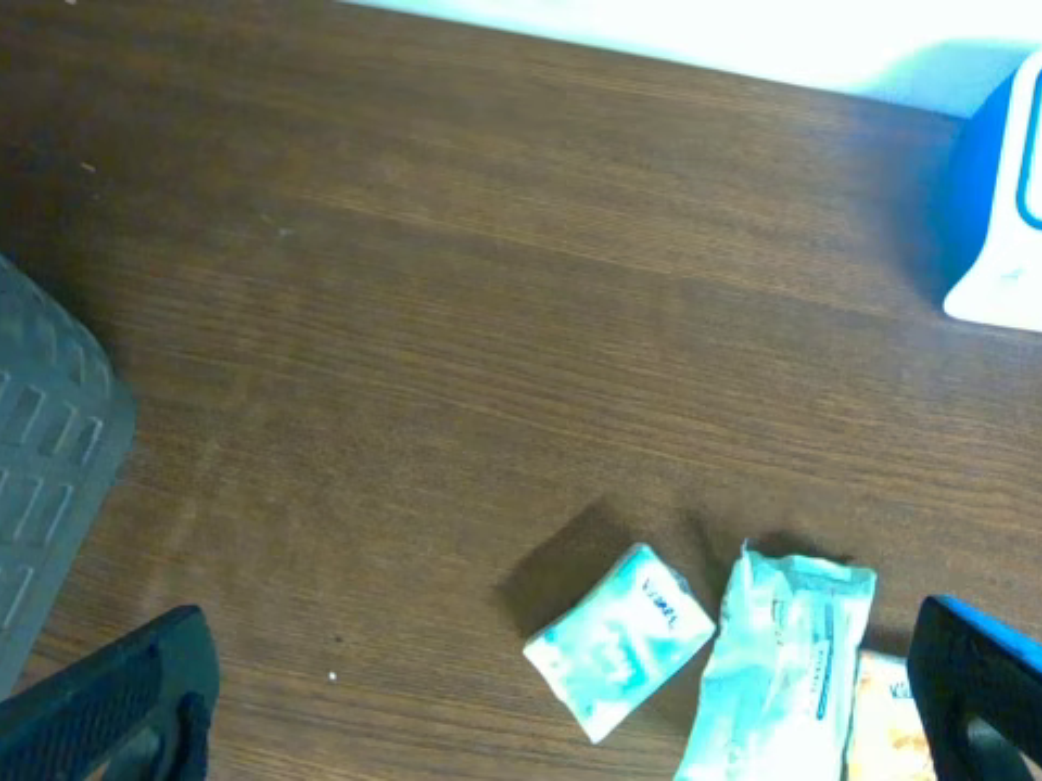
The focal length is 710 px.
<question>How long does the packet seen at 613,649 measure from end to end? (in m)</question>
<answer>around 0.077 metres</answer>
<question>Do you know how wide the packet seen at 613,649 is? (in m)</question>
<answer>around 0.051 metres</answer>
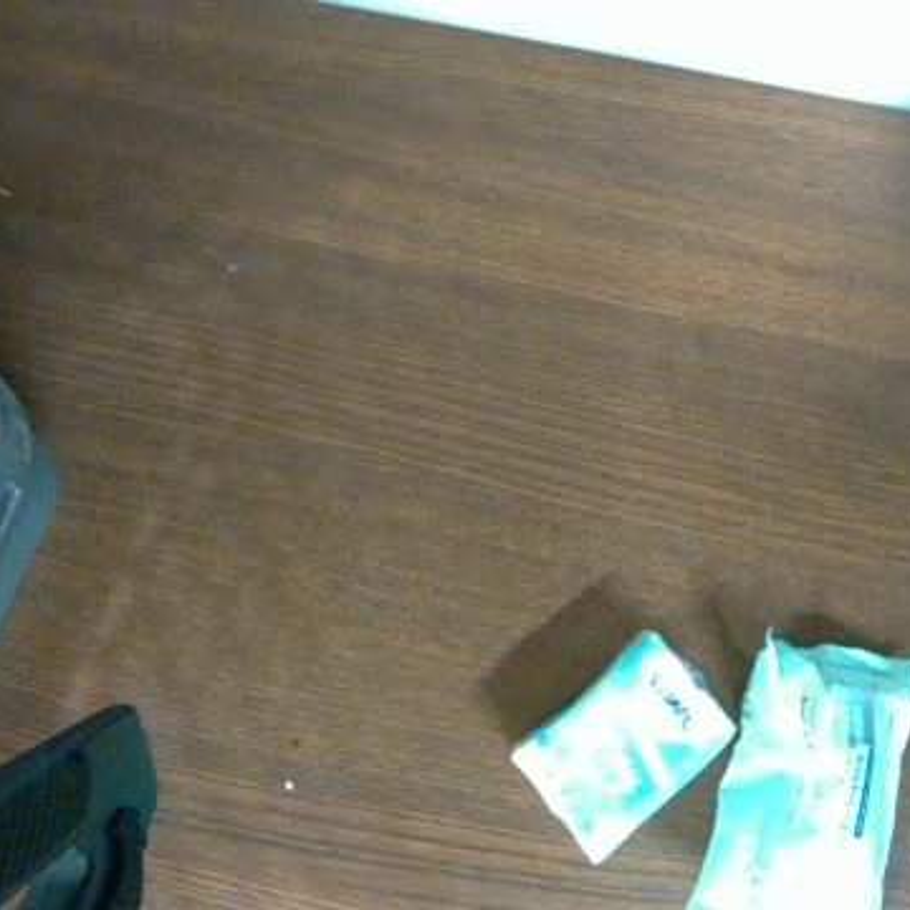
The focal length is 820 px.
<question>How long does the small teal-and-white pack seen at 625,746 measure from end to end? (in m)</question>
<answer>around 0.077 metres</answer>
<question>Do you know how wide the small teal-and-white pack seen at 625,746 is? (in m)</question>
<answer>around 0.051 metres</answer>
